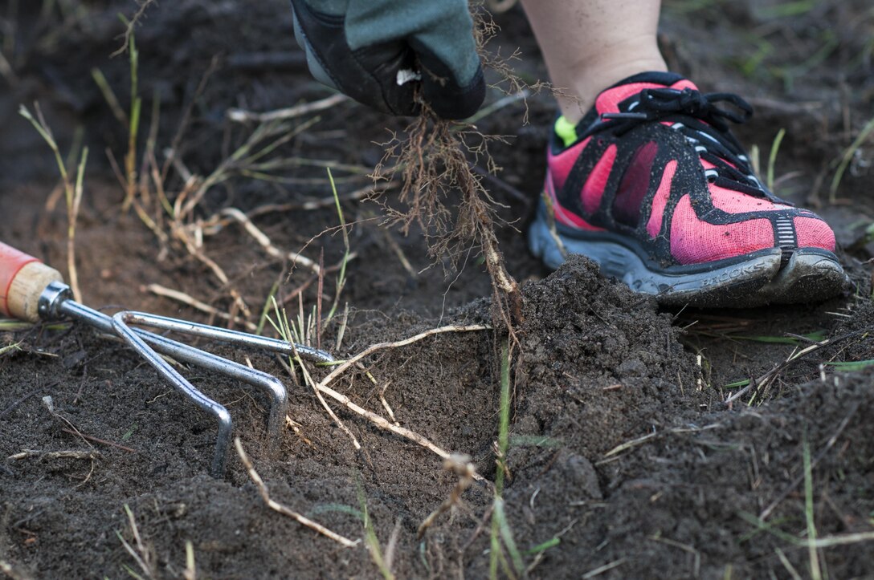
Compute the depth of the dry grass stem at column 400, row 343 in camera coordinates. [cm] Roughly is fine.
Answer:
82 cm
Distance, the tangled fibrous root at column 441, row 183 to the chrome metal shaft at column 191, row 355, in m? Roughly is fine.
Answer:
0.22 m
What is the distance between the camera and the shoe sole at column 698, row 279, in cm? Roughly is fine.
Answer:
84 cm
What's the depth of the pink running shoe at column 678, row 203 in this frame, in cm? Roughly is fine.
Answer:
87 cm
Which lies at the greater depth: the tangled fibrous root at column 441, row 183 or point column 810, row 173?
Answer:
point column 810, row 173
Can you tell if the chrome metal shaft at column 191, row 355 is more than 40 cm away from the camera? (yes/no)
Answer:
yes
